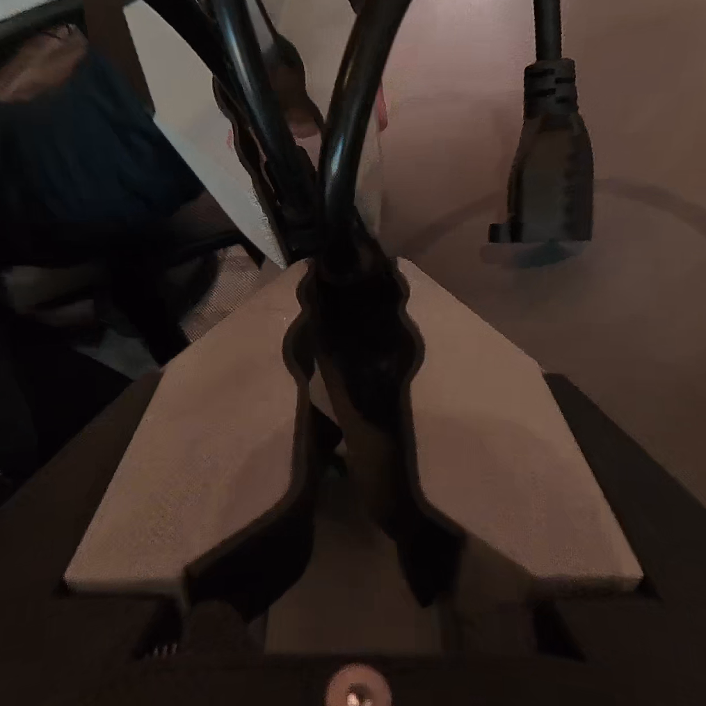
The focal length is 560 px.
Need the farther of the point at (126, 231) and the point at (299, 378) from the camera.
The point at (126, 231) is further.
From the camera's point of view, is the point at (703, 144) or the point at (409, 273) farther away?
The point at (703, 144), it's more distant.
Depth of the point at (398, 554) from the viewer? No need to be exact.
I'd estimate 0.17 m.
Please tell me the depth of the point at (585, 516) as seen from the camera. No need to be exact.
It's 0.07 m away.
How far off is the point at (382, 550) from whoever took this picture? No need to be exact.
About 0.18 m from the camera.
